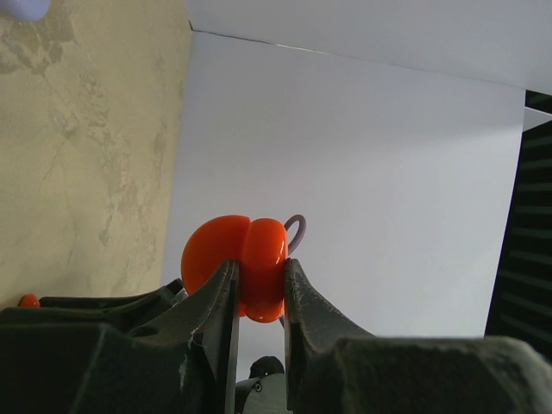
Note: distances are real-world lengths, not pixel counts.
Please determine how far apart the point at <269, 24> and the point at <216, 171> are.
Answer: 35.5 centimetres.
Looking at this photo, what's the depth of the point at <488, 41>?
Answer: 72.0 centimetres.
Range to the point at <491, 210>?
Answer: 92.6 centimetres.
For this image, determine the depth of the point at <225, 388>.
Answer: 9.0 centimetres.
Say how far the point at <225, 388> is from the point at <488, 41>.
Answer: 88.7 centimetres.
